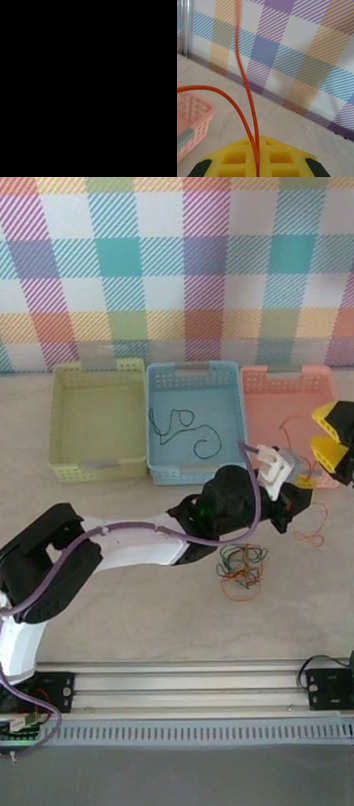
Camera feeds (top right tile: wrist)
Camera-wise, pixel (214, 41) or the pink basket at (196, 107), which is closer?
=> the pink basket at (196, 107)
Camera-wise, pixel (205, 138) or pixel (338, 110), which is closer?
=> pixel (205, 138)
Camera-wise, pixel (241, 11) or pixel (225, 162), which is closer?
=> pixel (225, 162)
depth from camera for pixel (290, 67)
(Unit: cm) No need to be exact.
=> around 49cm
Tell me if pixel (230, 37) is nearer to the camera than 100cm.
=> yes
